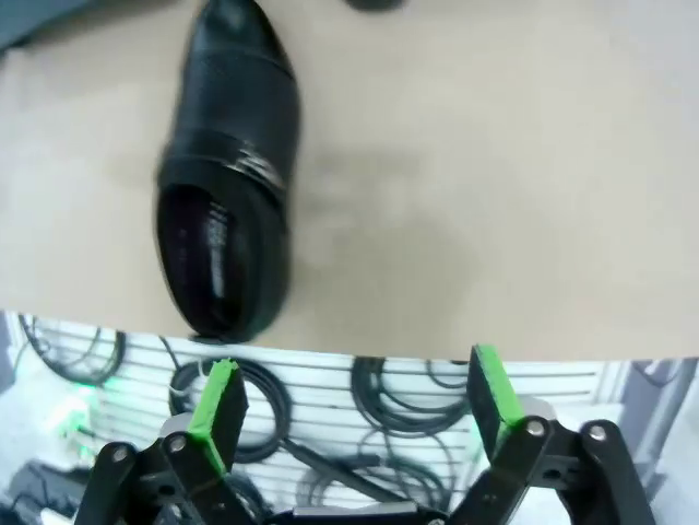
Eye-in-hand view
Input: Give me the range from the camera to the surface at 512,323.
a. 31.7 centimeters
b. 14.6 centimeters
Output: a
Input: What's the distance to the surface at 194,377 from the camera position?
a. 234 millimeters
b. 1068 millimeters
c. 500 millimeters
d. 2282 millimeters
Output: c
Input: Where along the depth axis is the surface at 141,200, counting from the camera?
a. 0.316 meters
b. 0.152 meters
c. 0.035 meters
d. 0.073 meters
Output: a
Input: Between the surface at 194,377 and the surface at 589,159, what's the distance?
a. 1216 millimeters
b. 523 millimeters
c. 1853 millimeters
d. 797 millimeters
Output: b
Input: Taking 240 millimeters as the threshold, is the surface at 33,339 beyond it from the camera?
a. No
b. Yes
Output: b
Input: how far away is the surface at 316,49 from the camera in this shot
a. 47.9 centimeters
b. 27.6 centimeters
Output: b
